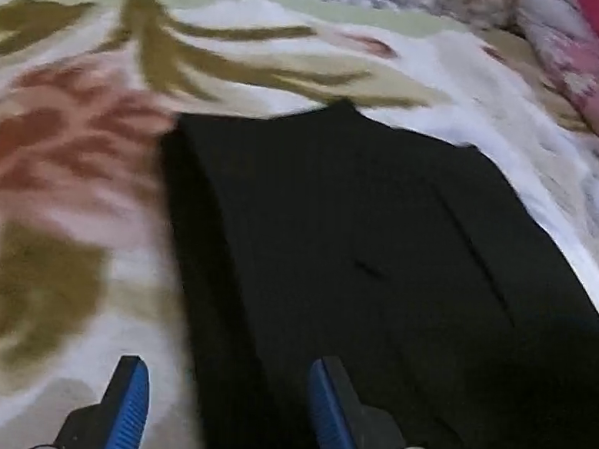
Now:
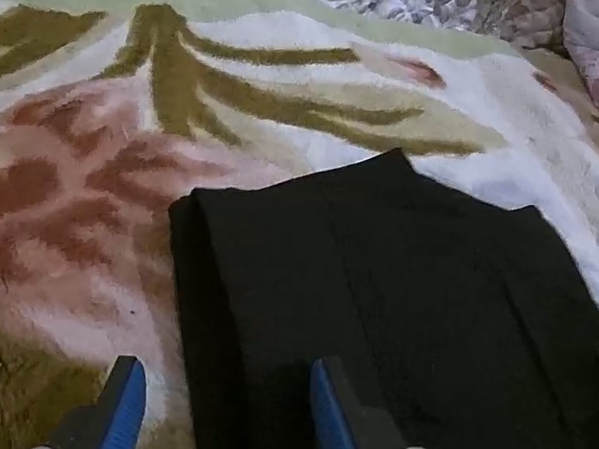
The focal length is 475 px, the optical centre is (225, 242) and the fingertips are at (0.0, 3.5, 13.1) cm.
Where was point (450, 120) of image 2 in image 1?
[398, 81]
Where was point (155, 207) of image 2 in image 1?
[143, 142]
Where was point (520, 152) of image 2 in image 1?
[465, 109]
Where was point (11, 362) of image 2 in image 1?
[31, 246]
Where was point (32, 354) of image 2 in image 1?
[48, 240]
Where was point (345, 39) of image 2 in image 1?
[304, 19]
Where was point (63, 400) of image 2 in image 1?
[73, 273]
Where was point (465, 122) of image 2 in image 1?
[412, 84]
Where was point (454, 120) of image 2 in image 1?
[401, 81]
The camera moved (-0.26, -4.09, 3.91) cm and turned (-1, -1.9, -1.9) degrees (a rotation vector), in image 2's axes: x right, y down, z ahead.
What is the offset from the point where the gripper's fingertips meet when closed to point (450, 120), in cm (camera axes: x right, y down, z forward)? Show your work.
In image 1: (398, 81)
Lens distortion: too large to triangulate
Depth ≈ 26.8 cm
Right of the camera ≈ 14.2 cm
Down from the camera ≈ -7.7 cm
Offset = (right, down, depth) − fingertips = (14.2, -7.7, 26.8) − (0.0, 3.5, 13.1) = (14.2, -11.2, 13.7) cm
Would the fingertips close on that exact spot? no
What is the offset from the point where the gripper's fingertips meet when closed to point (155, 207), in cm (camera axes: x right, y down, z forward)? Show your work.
In image 1: (143, 142)
Lens distortion: small
With the camera's turn undone = (143, 142) rotated by (1, 1.9, 1.9) degrees = (162, 131)
Parallax in y = 131 − 207 = -76 px
Pixels from centre = 131 − 242 = -111 px
Depth = (focal length × move down − pixels from centre × move ahead) ÷ parallax = (475 × (-4.09) − (-111) × 3.91) ÷ (-76) = (-1942.75 − (-434.01)) ÷ (-76) = -1508.74 ÷ (-76) = 19.9 cm
Right of the camera = (x − centre x) × depth ÷ focal length = (155 − 225) × 19.9 ÷ 475 = -2.9 cm
Down from the camera = (y − centre y) × depth ÷ focal length = (207 − 242) × 19.9 ÷ 475 = -1.5 cm
Offset = (right, down, depth) − fingertips = (-2.9, -1.5, 19.9) − (0.0, 3.5, 13.1) = (-2.9, -5.0, 6.8) cm
Would the fingertips close on that exact spot? no
